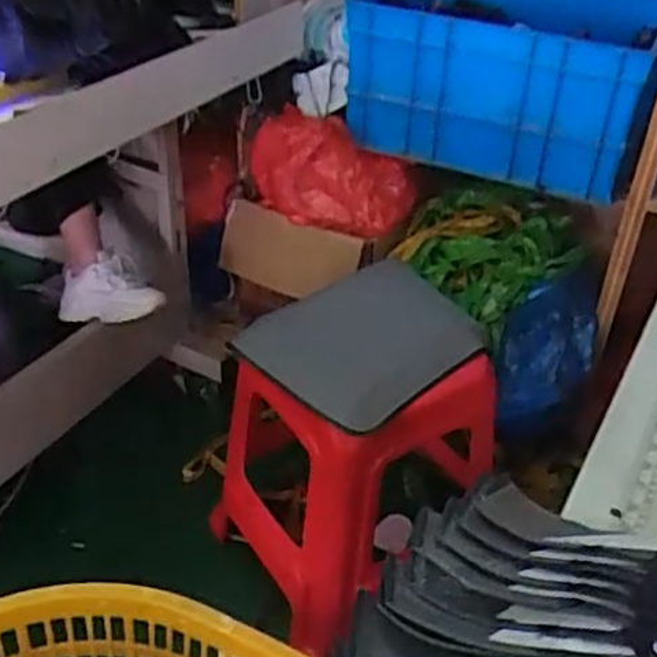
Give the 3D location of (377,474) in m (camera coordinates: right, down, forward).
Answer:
(0.072, 0.216, 1.213)

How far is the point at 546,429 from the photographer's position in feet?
5.01

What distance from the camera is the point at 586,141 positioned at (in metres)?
1.31

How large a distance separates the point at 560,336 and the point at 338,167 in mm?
581

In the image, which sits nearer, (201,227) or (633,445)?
(633,445)

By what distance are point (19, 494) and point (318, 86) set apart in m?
1.02

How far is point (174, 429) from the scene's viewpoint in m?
1.79

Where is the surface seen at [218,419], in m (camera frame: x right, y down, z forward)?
(-0.260, 0.214, 1.923)

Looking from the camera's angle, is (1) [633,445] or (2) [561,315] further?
(2) [561,315]

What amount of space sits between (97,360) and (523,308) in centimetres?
85.2

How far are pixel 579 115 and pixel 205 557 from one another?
1.10 m

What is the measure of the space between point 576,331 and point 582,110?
0.46 meters

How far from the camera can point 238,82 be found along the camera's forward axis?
5.123 ft

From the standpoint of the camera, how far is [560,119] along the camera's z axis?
4.238ft

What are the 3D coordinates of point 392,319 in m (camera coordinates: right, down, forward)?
(0.117, -0.017, 1.491)

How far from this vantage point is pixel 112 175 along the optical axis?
187.5 cm

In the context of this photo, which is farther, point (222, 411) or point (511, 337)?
point (222, 411)

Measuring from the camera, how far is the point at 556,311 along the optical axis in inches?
62.00

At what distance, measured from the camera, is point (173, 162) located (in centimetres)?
214.6

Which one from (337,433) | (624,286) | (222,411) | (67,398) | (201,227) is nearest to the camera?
(337,433)

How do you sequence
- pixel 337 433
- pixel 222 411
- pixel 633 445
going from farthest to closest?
pixel 222 411
pixel 337 433
pixel 633 445

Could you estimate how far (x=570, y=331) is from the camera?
1569 mm

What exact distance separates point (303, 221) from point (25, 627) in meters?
1.13
